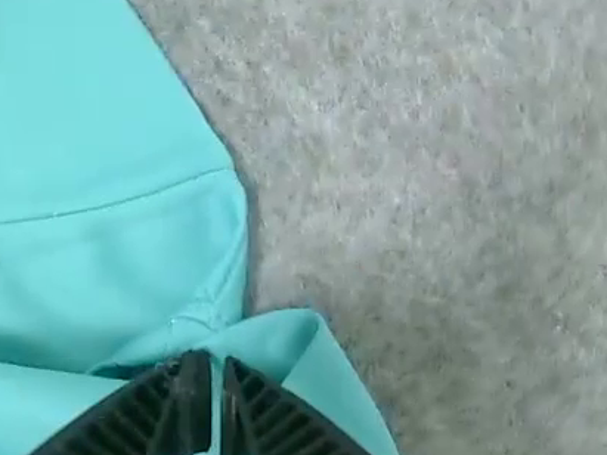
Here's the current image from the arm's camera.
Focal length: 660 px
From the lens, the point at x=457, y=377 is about 23 cm away.
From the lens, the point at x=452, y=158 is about 23 cm away.
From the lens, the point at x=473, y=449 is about 23 cm away.
